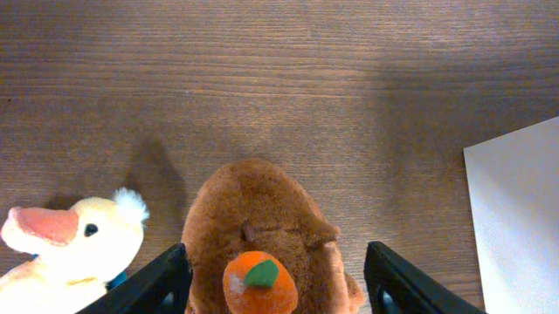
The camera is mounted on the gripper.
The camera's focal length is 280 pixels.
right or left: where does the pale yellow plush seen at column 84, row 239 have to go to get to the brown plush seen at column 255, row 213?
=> Right
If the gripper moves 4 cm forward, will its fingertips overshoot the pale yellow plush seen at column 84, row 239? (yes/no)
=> No
